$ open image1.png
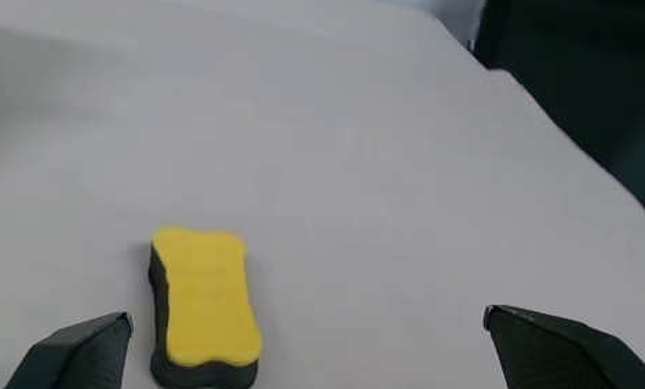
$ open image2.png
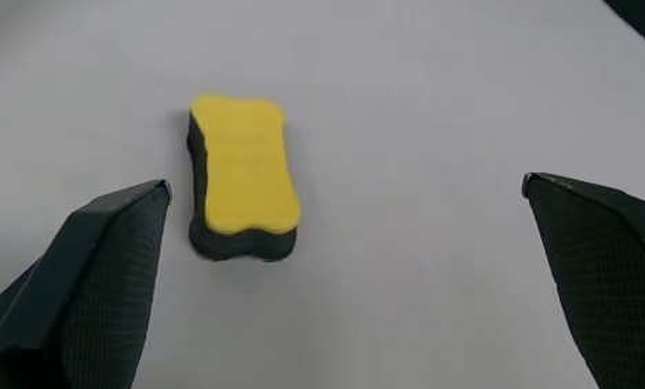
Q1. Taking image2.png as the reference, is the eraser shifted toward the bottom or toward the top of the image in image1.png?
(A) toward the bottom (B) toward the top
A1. (A)

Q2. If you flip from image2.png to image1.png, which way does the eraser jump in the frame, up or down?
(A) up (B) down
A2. (B)

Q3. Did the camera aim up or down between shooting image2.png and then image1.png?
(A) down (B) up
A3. (B)

